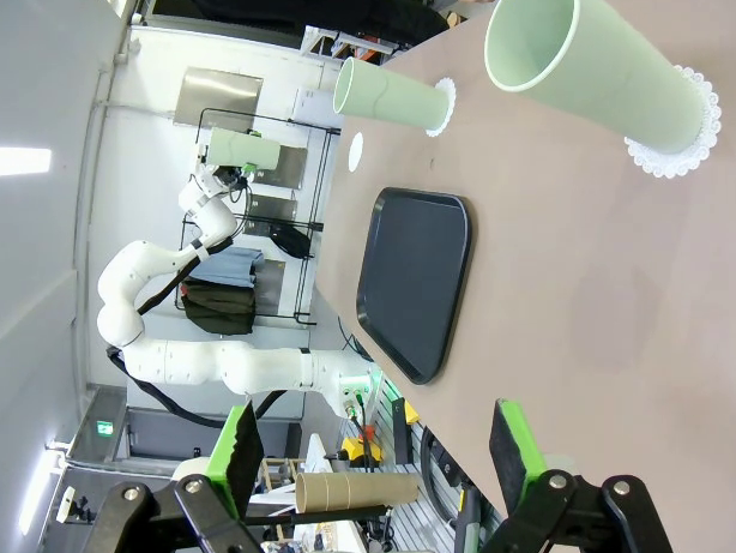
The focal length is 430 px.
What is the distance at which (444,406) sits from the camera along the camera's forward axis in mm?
538

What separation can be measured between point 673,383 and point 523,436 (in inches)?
8.97

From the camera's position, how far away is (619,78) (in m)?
0.201

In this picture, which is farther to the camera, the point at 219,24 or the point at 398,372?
the point at 219,24

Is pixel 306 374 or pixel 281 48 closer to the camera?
pixel 306 374

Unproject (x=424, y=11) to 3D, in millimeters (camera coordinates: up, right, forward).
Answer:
(1545, 329, 2198)

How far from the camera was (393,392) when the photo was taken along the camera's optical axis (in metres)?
0.999

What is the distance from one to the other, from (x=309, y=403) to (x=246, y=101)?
10.332 feet

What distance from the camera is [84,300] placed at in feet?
12.133

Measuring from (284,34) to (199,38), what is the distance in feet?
2.829

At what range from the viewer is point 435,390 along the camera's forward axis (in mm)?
563

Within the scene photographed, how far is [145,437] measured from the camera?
4496mm

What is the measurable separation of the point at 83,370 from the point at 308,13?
12.926 ft

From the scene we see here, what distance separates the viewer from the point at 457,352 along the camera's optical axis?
530 mm

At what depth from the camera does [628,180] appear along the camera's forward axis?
0.312 metres

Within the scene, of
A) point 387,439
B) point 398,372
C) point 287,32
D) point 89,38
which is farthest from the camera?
point 287,32

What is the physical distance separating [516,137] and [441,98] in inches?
7.57

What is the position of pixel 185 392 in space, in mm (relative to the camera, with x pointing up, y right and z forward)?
(-1210, -1928, 4196)

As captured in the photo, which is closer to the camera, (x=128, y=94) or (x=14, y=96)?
(x=14, y=96)

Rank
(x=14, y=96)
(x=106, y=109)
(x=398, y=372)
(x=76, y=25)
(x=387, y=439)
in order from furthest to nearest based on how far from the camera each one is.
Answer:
(x=106, y=109) → (x=76, y=25) → (x=14, y=96) → (x=387, y=439) → (x=398, y=372)

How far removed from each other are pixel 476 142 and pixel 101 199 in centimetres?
418.1

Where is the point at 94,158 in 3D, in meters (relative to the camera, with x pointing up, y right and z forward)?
(1.121, -2.537, 3.393)

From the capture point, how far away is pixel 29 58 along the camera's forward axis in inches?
71.33
